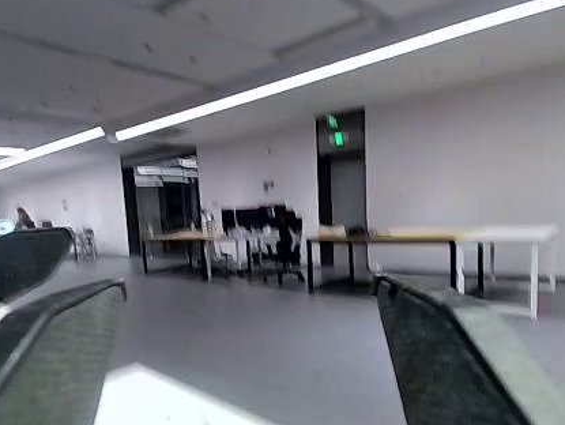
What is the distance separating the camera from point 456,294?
0.076m

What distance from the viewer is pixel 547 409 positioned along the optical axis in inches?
2.27

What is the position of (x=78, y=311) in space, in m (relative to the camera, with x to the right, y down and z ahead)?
(-0.037, 0.018, 0.072)

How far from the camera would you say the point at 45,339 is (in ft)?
0.208

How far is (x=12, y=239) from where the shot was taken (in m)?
0.203

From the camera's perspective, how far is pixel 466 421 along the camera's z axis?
2.52 inches

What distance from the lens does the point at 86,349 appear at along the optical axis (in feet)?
0.247

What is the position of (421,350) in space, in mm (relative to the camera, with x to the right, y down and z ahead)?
(25, 25, 75)

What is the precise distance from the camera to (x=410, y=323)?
0.079 metres

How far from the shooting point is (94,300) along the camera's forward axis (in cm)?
7.9

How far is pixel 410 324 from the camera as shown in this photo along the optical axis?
3.11 inches

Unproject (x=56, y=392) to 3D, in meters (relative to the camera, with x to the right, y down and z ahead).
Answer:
(-0.037, 0.030, 0.065)
